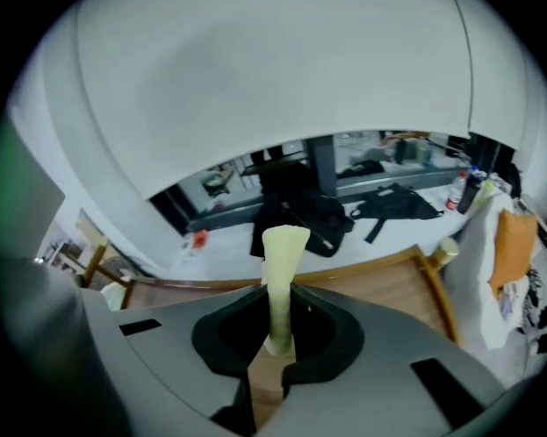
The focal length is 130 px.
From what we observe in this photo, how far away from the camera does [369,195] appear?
0.55m

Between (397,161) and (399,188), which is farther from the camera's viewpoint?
(397,161)

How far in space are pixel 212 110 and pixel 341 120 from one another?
0.38 metres

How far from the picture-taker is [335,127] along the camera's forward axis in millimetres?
334

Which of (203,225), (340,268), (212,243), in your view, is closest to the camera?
(340,268)

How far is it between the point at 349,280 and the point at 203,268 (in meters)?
0.66

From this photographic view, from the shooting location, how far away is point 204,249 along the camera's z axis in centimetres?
69.0

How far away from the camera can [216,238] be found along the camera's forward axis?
72.6 cm

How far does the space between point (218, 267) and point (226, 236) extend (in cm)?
18.6

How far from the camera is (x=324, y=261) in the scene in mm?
454

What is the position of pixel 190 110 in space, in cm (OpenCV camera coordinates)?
(-25.8, -33.4, 30.9)

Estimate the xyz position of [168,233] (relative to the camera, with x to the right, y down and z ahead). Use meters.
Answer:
(-0.648, 0.092, 0.701)

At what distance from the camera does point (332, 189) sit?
1.724 feet

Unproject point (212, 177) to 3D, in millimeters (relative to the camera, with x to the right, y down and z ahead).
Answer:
(-652, -432, 1317)

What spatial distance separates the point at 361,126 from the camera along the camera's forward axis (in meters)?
0.32

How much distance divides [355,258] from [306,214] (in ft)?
0.81

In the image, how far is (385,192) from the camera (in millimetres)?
491

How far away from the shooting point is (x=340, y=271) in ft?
0.47

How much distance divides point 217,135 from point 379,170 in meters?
0.94

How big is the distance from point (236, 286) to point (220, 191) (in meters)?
1.43

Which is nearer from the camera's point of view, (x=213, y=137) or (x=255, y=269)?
(x=213, y=137)

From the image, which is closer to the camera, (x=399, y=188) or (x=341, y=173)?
(x=399, y=188)

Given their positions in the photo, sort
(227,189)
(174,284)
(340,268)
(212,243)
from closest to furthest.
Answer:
(340,268) < (174,284) < (212,243) < (227,189)
